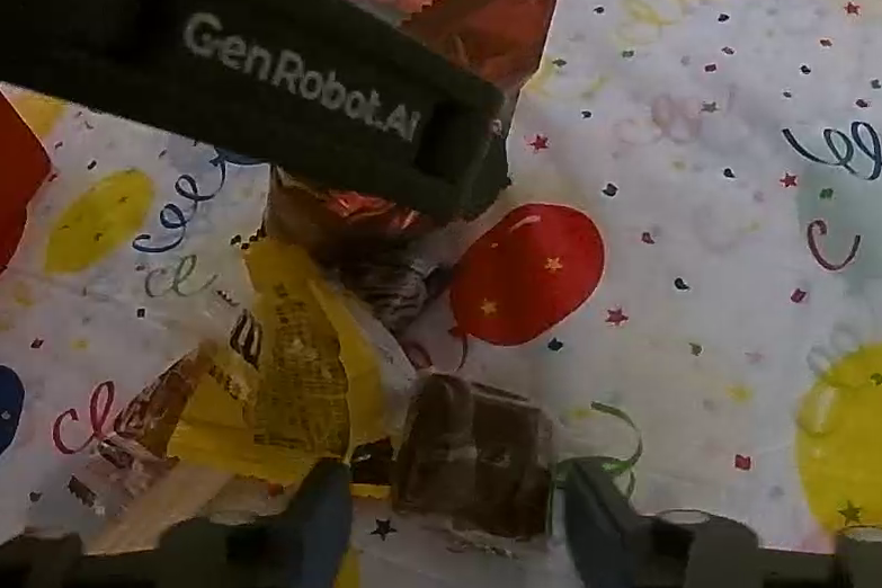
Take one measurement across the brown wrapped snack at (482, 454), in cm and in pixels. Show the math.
Actual size ≈ 2.7 cm
Edges: (460, 530), (501, 390)
Size in the image = √((501 - 460)² + (530 - 390)²) = 146 px
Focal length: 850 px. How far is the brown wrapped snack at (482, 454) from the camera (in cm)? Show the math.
Distance = focal length · actual size / size in the image = 850 · 2.7 / 146 = 15.7 cm
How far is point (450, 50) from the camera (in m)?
0.16
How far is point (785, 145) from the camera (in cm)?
20.7
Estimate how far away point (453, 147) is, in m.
0.10
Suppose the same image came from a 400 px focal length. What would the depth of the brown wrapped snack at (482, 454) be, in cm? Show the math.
Distance = focal length · actual size / size in the image = 400 · 2.7 / 146 = 7.4 cm
